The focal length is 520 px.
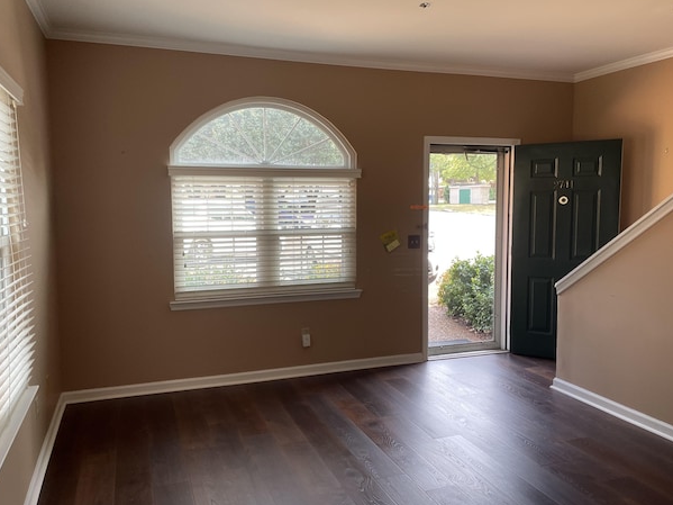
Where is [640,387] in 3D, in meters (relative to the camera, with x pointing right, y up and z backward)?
(1.93, -0.85, -3.34)

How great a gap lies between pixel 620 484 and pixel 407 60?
3.32 metres

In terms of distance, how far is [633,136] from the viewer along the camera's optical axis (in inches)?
177

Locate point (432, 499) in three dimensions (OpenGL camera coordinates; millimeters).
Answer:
(455, -1178, -2496)

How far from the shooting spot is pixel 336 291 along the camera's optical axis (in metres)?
4.34

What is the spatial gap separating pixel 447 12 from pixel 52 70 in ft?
8.60

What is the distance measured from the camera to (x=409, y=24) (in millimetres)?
3466

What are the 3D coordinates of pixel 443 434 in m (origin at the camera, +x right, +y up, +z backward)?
(0.65, -1.11, -3.21)

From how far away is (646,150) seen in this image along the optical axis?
440cm

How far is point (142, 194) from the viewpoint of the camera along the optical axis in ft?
12.3

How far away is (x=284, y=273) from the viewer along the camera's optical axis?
13.8 ft

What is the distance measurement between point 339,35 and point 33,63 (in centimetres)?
194

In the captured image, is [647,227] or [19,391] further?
[647,227]

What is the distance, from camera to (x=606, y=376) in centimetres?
358

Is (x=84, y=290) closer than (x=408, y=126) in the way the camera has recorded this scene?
Yes

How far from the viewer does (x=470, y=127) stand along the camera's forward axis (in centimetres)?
466

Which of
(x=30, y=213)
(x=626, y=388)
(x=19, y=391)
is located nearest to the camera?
(x=19, y=391)

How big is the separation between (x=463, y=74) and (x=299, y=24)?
1777 millimetres

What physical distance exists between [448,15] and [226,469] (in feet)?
9.81

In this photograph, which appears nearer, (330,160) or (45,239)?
(45,239)

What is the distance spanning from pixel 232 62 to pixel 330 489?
301cm

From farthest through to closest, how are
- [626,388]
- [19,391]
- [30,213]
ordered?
[626,388] → [30,213] → [19,391]

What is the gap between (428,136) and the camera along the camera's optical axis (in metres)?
4.52
